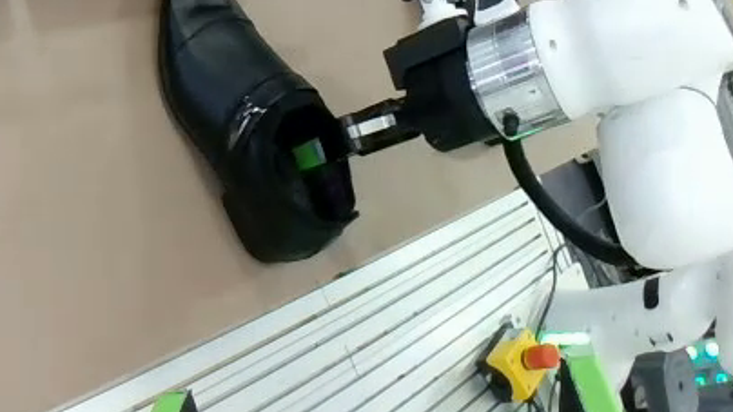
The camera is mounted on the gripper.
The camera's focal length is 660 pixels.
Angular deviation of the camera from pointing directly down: 43°
